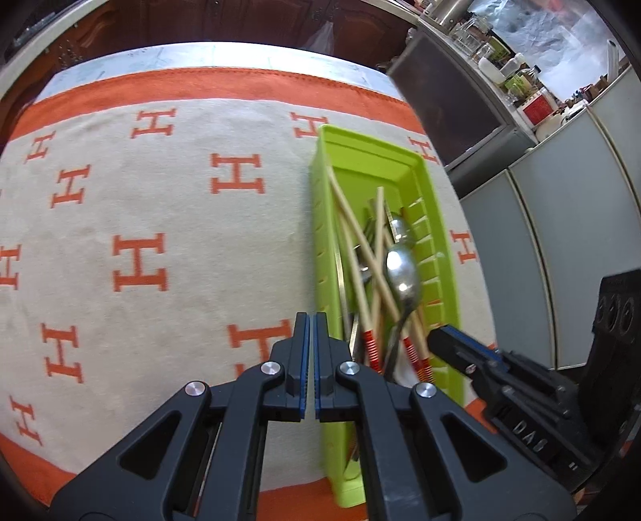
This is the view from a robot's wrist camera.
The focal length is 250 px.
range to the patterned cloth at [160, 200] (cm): 17.1
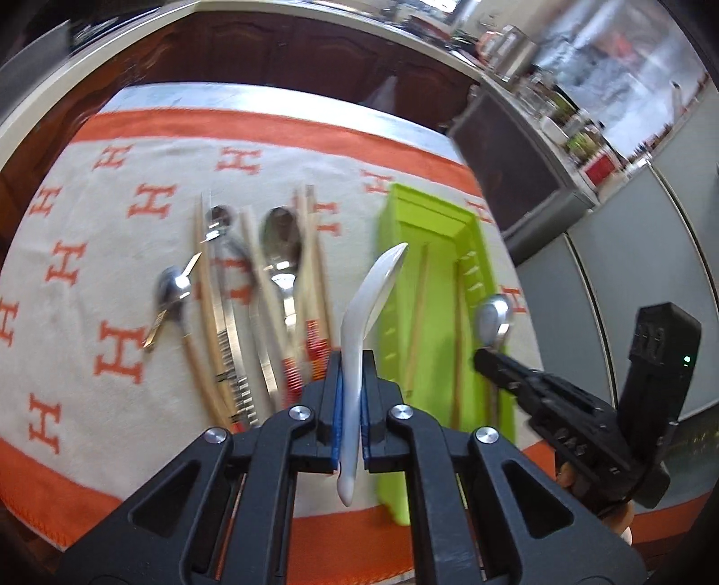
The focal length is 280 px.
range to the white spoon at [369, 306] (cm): 11.7
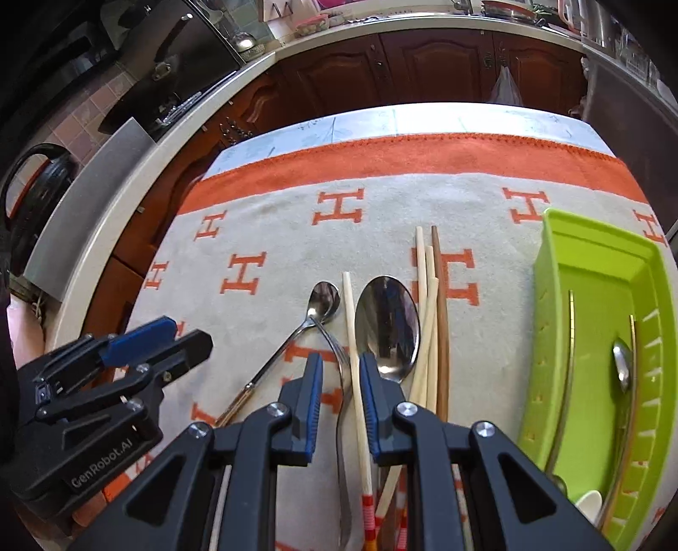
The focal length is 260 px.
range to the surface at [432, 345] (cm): 14.6
